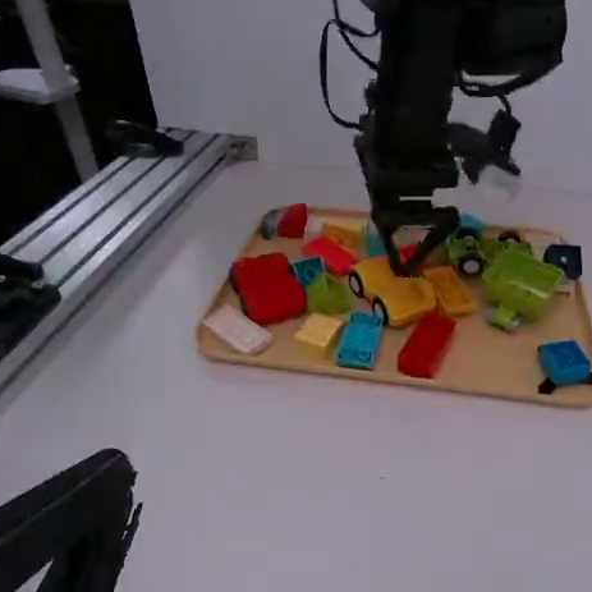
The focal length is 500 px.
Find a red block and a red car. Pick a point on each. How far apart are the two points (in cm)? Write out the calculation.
Red block: pixel (422, 354), depth: about 44.1 cm
Red car: pixel (265, 284), depth: about 50.0 cm
Gap across the image: about 16.3 cm
Depth gap = 50.0 - 44.1 = 5.9 cm
Straight-line distance = sqrt(gap across the image^2 + depth gap^2) = sqrt(16.3^2 + 5.9^2) = 17.3 cm
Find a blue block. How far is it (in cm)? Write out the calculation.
Pixel: (564, 362)
Opposite edges: (541, 366), (589, 360)
Apparent span = sqrt((589 - 541)^2 + (366 - 360)^2) = 48 px
True span: about 4.1 cm
Depth = focal length * true span / apparent span = 500 * 4.1 / 48 = 42.7 cm
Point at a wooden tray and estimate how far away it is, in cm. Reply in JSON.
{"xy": [490, 362], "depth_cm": 46.3}
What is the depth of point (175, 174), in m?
0.666
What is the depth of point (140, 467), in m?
0.378
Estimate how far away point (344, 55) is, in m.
0.662
